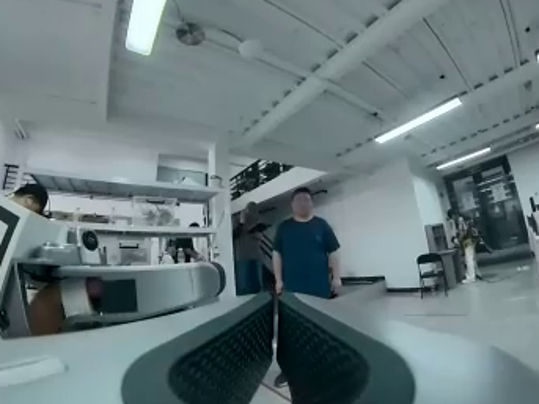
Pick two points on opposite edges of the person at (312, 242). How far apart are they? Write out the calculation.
Actual span ≈ 60.4 cm
Edges: (274, 242), (338, 242)
Span in pixels = 338 - 274 = 64 px
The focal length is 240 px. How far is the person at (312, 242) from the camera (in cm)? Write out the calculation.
Depth = focal length × actual span / span in pixels = 240 × 60.4 / 64 = 226.5 cm
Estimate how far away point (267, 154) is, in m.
3.885
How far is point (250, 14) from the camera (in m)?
1.682
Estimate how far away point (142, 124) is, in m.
2.676
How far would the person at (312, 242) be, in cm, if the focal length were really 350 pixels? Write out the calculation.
Depth = focal length × actual span / span in pixels = 350 × 60.4 / 64 = 330.3 cm
